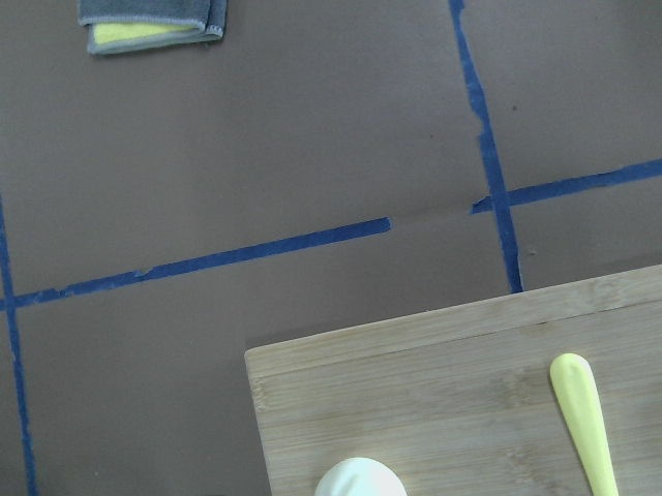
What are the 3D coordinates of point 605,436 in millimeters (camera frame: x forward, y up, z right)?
(272, -109, 156)

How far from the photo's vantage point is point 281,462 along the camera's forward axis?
0.321 m

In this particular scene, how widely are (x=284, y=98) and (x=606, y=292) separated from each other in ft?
0.815

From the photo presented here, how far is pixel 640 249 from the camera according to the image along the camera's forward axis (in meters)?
0.291

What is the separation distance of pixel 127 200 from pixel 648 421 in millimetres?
383

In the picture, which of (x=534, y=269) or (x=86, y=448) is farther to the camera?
(x=86, y=448)

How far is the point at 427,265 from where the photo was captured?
0.321 metres

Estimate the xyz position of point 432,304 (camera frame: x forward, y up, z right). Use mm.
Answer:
(319, -39, 67)

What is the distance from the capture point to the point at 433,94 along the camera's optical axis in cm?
32.5

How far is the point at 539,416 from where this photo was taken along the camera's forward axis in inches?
11.19

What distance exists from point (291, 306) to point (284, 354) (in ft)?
0.117

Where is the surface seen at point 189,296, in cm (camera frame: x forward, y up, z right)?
(36.2, -3.8, -10.8)

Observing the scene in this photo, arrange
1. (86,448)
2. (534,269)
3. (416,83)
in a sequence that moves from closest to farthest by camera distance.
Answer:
(534,269) → (416,83) → (86,448)

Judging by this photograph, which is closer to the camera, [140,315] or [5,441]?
[140,315]

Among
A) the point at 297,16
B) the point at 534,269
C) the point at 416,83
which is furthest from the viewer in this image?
the point at 297,16

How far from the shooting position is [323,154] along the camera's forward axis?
0.342 meters

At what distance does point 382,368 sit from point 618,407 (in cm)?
13.7

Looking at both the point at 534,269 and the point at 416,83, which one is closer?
the point at 534,269

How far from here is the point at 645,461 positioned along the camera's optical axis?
0.885ft

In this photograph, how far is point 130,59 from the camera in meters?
0.384

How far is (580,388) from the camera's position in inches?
10.72

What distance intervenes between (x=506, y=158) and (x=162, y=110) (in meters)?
0.259

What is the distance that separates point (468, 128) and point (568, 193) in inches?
2.99
